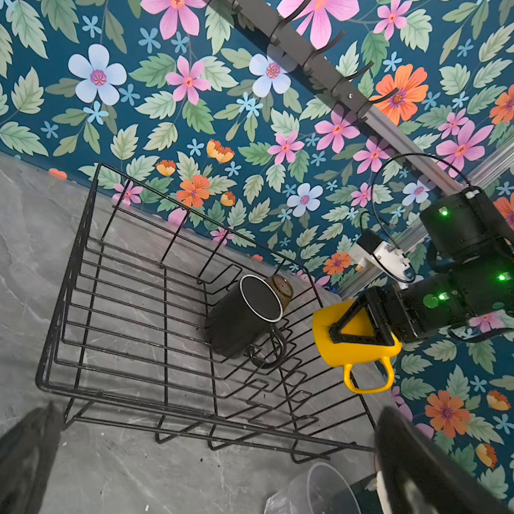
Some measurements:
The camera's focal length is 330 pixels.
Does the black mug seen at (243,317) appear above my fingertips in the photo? Yes
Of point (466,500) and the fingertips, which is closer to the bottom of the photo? Point (466,500)
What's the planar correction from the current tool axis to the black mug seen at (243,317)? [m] 0.042m right, 0.211m down
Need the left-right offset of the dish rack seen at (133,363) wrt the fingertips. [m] 0.107m left
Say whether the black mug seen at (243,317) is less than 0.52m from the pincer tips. Yes
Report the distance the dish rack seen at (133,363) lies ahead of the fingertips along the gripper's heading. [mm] 261mm
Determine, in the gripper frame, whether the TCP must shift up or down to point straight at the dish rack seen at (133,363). Down
